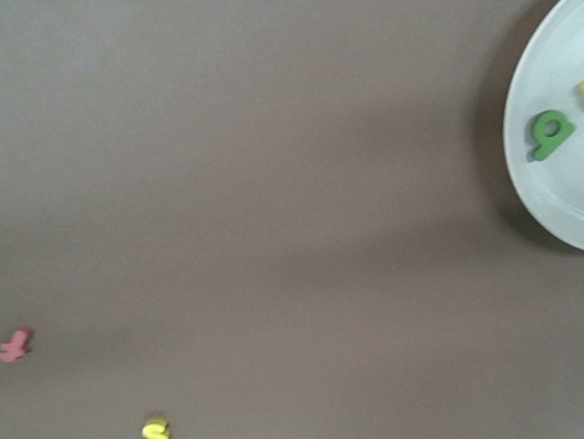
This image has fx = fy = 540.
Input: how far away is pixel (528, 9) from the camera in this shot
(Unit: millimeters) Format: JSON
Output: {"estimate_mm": 350}
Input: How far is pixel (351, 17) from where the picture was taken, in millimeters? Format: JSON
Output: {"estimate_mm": 356}
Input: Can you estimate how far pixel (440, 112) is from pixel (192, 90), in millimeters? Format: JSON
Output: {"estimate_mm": 168}
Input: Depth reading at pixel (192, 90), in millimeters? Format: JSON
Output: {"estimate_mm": 373}
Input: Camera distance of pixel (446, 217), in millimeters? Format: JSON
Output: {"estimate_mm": 392}
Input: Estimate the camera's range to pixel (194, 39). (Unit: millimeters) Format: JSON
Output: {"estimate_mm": 364}
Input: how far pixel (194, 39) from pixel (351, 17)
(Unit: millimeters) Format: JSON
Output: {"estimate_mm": 102}
